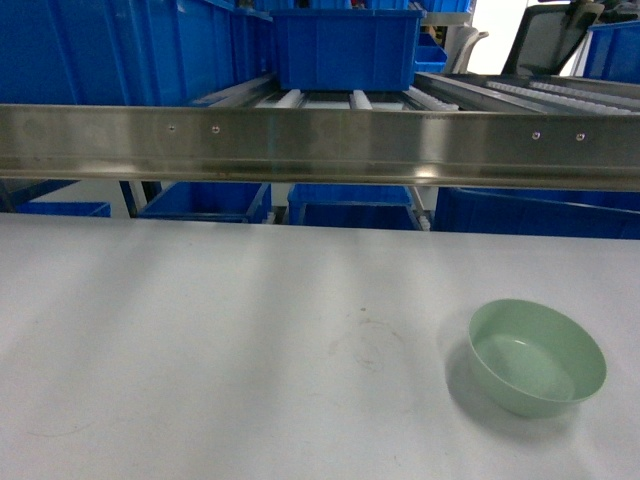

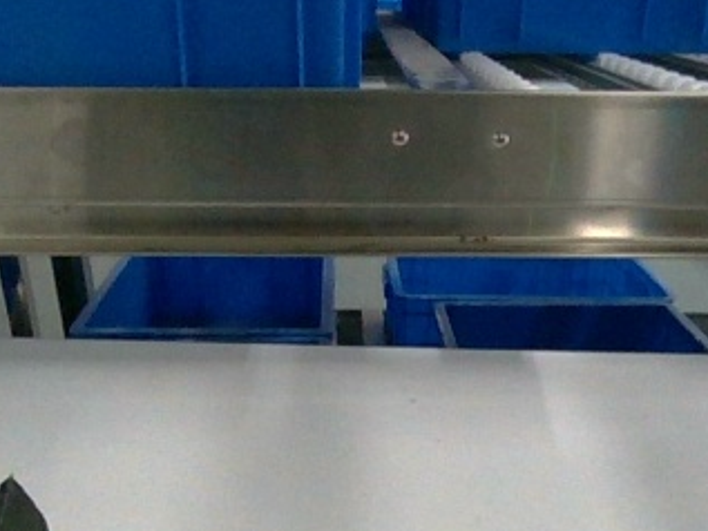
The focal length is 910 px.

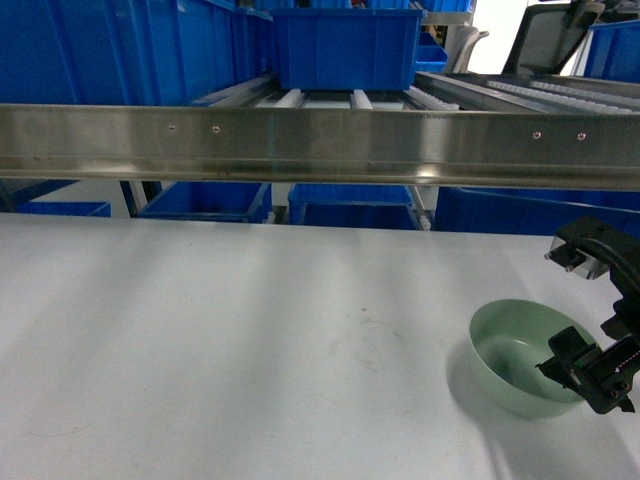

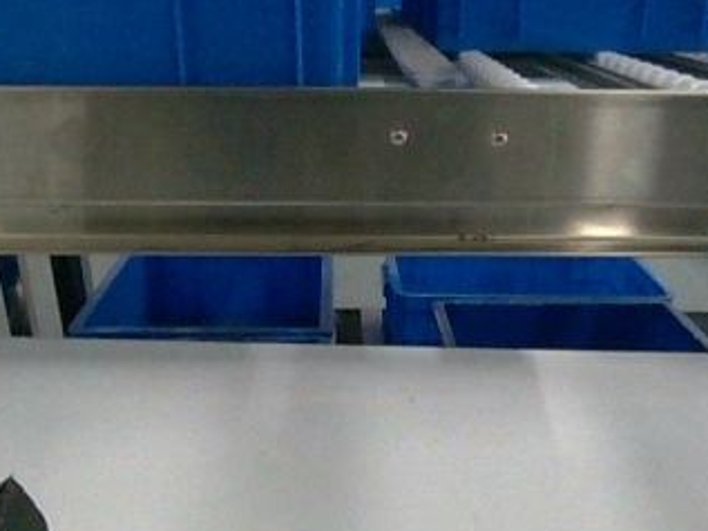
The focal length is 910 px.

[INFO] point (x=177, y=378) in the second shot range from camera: 0.580 m.
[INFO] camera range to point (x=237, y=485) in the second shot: 0.489 m.
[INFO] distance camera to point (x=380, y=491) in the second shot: 0.487 m.
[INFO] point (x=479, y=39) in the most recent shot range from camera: 1.013 m.
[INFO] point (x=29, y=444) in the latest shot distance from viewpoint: 0.517 m.
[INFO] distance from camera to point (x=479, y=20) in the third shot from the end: 1.006 m.
